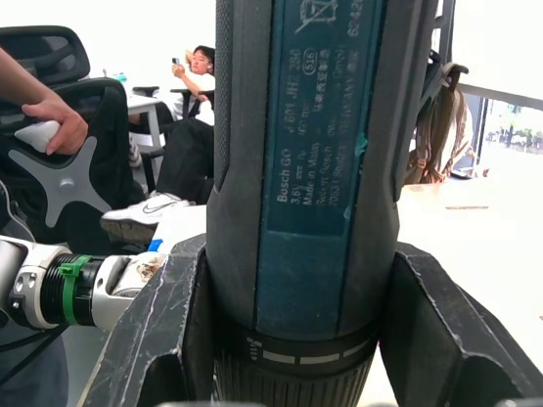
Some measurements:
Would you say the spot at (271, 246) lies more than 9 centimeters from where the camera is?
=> no
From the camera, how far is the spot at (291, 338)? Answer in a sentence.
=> The z-distance from the camera to the spot at (291, 338) is 7.1 centimeters.
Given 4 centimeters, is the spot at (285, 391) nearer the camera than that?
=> no
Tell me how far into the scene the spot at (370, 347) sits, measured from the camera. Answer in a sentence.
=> The spot at (370, 347) lies at roughly 7.9 centimeters from the camera.
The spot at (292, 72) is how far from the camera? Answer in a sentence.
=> In this image, the depth of the spot at (292, 72) is roughly 5.7 centimeters.
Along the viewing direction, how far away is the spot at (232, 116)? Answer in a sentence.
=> The spot at (232, 116) lies at roughly 6.2 centimeters from the camera.
